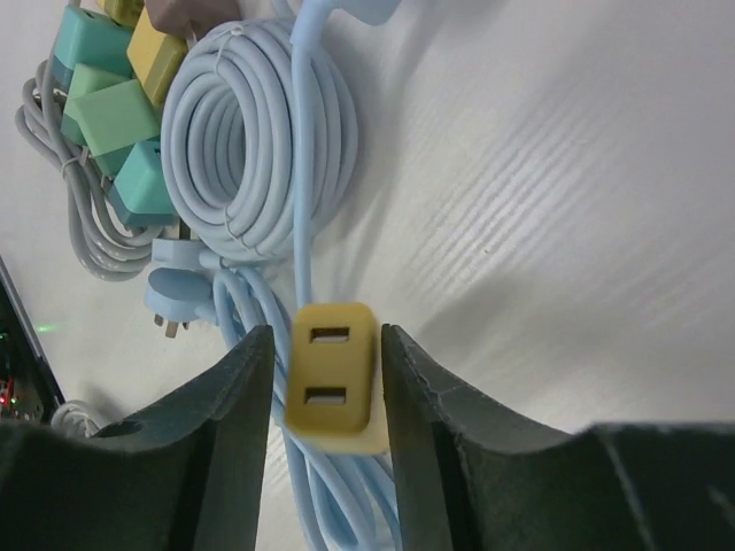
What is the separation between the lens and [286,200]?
19.9cm

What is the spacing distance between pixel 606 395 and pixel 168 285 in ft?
0.711

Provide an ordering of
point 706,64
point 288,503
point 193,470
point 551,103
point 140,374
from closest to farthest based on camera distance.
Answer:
1. point 193,470
2. point 706,64
3. point 551,103
4. point 288,503
5. point 140,374

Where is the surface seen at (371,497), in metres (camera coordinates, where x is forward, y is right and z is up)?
(0.227, 0.001, -0.102)

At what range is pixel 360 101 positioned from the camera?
216 millimetres

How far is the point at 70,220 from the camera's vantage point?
31.0cm

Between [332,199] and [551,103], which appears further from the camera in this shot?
[332,199]

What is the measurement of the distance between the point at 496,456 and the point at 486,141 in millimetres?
157

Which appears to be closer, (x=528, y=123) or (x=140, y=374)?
(x=528, y=123)

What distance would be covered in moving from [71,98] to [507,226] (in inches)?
10.28

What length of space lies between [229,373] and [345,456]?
141 millimetres

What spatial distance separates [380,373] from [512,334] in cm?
6.2

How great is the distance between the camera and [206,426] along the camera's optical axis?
0.073m

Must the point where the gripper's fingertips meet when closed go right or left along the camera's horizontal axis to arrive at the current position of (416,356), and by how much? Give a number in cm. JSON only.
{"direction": "right", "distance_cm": 2.3}

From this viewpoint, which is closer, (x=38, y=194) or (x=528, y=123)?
(x=528, y=123)

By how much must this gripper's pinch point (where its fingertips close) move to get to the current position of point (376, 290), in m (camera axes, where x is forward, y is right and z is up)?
(0.073, 0.016, 0.010)

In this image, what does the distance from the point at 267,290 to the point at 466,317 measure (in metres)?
0.097

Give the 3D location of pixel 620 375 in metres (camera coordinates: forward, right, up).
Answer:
(0.168, 0.082, -0.033)

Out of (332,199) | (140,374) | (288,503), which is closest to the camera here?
(332,199)

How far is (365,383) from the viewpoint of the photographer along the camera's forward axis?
0.141 meters

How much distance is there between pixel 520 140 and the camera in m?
0.178

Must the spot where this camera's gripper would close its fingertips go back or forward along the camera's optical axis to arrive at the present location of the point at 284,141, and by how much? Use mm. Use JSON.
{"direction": "forward", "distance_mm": 41}

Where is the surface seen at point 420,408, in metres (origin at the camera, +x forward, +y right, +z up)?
(0.085, 0.009, -0.023)

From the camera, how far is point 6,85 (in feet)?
1.494

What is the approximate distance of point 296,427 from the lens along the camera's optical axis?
13.8 cm

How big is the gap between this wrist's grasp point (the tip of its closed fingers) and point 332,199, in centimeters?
8.2

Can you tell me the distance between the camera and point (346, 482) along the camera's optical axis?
221 mm
